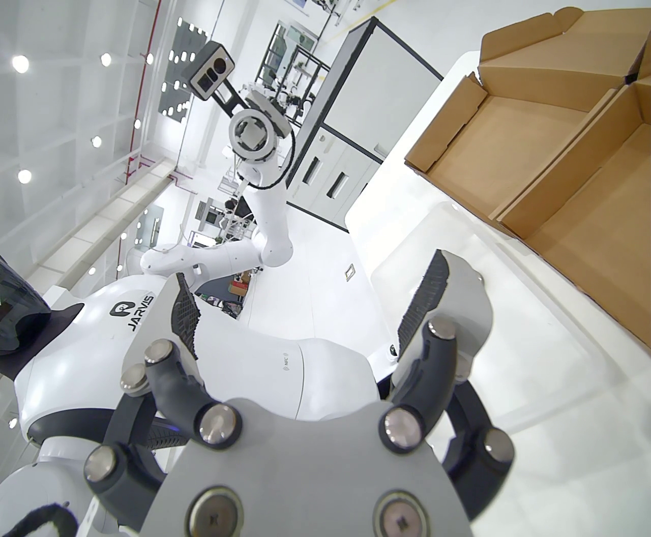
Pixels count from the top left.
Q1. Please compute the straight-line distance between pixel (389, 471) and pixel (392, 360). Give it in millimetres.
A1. 949 mm.

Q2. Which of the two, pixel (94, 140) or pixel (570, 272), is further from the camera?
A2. Pixel (94, 140).

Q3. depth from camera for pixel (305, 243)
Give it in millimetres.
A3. 3810 mm.

